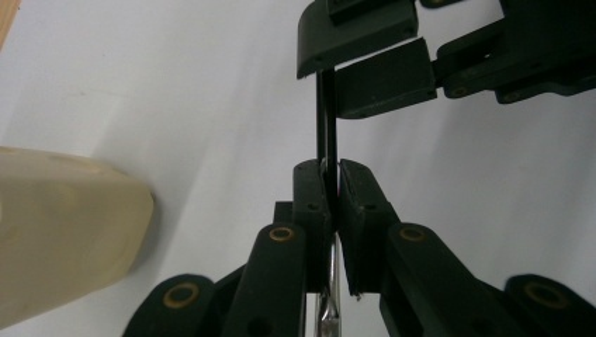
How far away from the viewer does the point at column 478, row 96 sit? The point at column 478, row 96 is at a depth of 19.7 cm.
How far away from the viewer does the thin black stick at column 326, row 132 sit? The thin black stick at column 326, row 132 is at a depth of 9.3 cm.
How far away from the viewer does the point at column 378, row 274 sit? The point at column 378, row 274 is at a depth of 7.8 cm.
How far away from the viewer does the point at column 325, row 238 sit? The point at column 325, row 238 is at a depth of 7.6 cm.
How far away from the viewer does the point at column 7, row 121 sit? The point at column 7, row 121 is at a depth of 26.8 cm.
